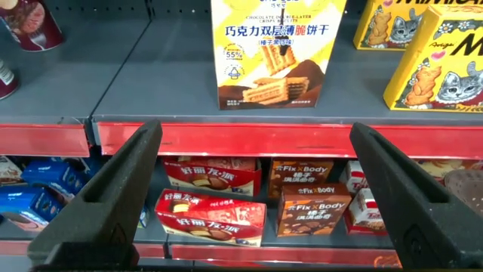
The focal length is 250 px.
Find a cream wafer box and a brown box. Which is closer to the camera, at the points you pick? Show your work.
Cream wafer box: pixel (274, 34), depth ≈ 23.3 cm
Brown box: pixel (312, 205), depth ≈ 50.6 cm
Compare the depths: 23.3 < 50.6
Closer: cream wafer box
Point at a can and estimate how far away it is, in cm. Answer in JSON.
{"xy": [27, 19], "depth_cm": 37.7}
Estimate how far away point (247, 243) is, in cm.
57.3
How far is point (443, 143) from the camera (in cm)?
29.1
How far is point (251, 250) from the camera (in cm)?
58.8
